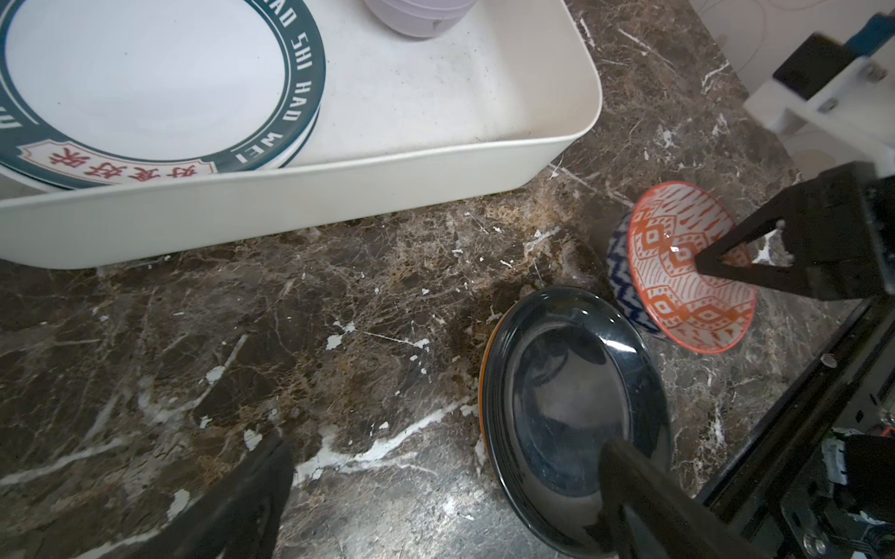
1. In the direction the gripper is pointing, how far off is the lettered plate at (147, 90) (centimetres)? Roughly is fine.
15
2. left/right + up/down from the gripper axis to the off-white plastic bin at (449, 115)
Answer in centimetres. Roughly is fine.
1 to the right and 8 up
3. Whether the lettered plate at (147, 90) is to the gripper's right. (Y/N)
N
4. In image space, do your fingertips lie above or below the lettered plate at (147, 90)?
below
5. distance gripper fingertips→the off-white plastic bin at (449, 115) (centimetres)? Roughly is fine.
25
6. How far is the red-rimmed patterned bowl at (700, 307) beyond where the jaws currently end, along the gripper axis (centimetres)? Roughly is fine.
15
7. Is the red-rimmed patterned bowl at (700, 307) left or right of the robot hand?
right
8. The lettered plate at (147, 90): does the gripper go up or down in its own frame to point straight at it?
up
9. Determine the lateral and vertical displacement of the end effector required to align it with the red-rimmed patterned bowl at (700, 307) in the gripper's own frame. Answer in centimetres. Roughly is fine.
21 to the right and 5 down
